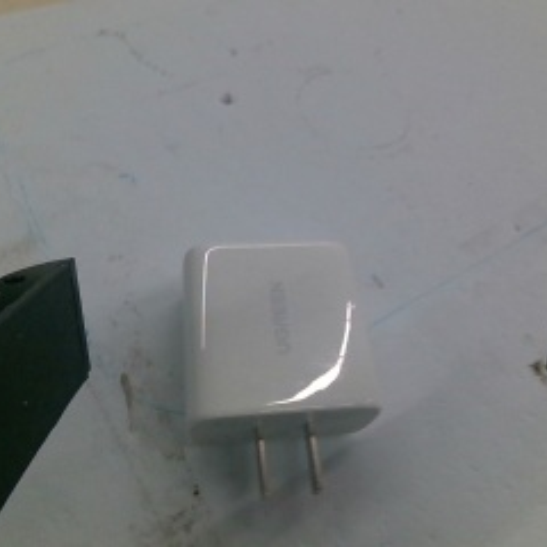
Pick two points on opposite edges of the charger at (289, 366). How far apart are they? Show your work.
Real span ≈ 4.4 cm
Opposite edges: (185, 373), (369, 362)
Span in the image = √((369 − 185)² + (373 − 362)²) = 184 px
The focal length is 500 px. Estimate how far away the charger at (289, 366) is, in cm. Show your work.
Depth = focal length × real span / span in the image = 500 × 4.4 / 184 = 12.0 cm
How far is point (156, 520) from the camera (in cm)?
12.2
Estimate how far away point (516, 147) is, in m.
0.214
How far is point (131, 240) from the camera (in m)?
0.165
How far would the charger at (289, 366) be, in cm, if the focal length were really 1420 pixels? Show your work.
Depth = focal length × real span / span in the image = 1420 × 4.4 / 184 = 34.0 cm
